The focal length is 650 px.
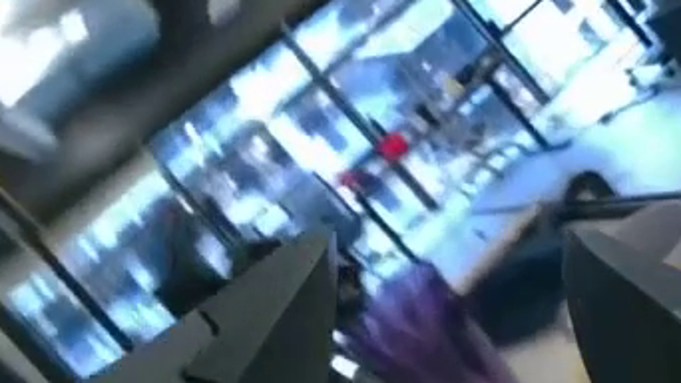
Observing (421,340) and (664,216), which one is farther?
(421,340)

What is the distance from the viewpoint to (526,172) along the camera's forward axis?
4.625m

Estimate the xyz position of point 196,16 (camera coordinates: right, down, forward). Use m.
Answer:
(-1.016, -1.243, 4.641)

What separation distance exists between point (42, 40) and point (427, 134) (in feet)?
8.517

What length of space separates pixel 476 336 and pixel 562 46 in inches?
179.69

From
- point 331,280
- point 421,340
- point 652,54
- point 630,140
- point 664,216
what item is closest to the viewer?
point 331,280

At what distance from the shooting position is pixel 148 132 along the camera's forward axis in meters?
4.535

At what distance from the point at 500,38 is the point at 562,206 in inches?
159.70

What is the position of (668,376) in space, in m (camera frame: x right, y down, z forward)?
(0.037, 0.021, 0.072)

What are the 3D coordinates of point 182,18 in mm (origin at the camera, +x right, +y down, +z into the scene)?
(-1109, -1224, 4630)

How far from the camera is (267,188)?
14.973 feet

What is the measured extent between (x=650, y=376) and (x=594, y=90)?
16.213 feet

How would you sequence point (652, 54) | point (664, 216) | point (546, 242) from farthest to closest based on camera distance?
1. point (652, 54)
2. point (546, 242)
3. point (664, 216)

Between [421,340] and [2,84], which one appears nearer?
[421,340]

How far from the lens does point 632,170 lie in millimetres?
3383

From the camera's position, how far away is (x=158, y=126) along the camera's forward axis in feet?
14.908

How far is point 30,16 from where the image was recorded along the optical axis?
3971mm

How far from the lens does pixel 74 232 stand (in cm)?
442.4

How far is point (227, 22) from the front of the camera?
15.261 ft

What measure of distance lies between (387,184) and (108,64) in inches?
82.20

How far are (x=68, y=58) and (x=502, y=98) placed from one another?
10.002ft

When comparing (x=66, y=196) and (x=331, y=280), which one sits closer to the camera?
(x=331, y=280)

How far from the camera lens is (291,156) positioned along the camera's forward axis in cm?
459.1
